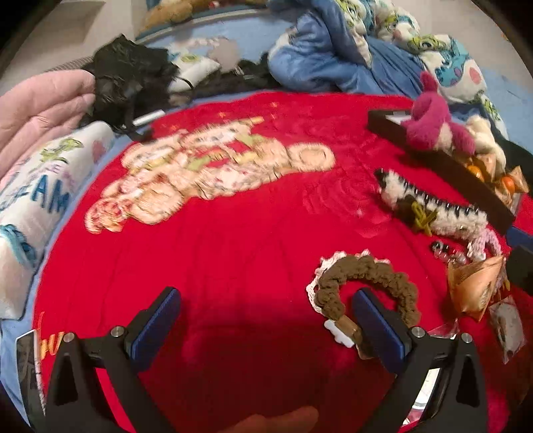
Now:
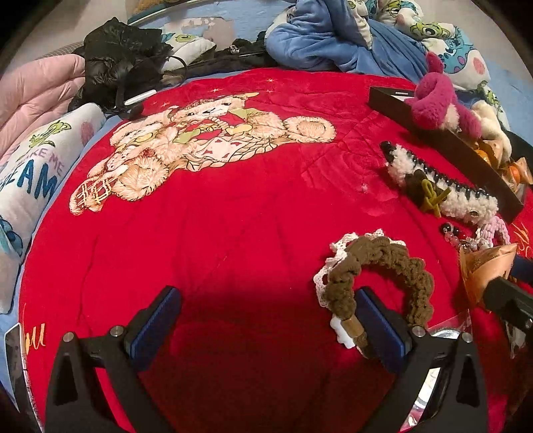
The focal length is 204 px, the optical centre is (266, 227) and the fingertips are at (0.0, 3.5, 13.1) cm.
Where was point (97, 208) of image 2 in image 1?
[115, 228]
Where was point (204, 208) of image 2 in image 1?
[217, 234]
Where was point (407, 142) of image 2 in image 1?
[402, 165]
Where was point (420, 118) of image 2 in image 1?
[414, 141]
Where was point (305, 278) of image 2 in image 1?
[301, 289]
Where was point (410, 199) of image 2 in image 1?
[402, 220]
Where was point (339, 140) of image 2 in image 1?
[338, 166]
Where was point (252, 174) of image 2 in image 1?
[259, 203]
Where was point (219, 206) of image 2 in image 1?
[230, 232]
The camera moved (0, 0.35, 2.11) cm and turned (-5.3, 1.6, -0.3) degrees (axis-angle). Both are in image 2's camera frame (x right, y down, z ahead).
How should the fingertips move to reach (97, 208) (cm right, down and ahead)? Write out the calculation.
Match in image 1: (115, 228)
Lens distortion: too large to triangulate
Depth ≈ 15.0 cm
Right of the camera ≈ -16.8 cm
Down from the camera ≈ -2.0 cm
From the fingertips = (right, down, depth) − fingertips = (-16.8, -2.0, 15.0) − (0.0, 3.5, 13.1) = (-16.8, -5.5, 1.9) cm
Is that point where the fingertips would close? no
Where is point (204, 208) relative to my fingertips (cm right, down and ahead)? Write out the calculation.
Match in image 1: (217, 234)
Lens distortion: small
Corrected for the turn = (217, 234) rotated by (5.3, -1.6, 0.3) degrees = (211, 215)
Parallax in x = 211 − 204 = 7 px, too small to triangulate
Depth ≈ 14.2 cm
Right of the camera ≈ -4.5 cm
Down from the camera ≈ -1.4 cm
From the fingertips = (right, down, depth) − fingertips = (-4.5, -1.4, 14.2) − (0.0, 3.5, 13.1) = (-4.5, -4.9, 1.1) cm
Is that point where the fingertips would close? no
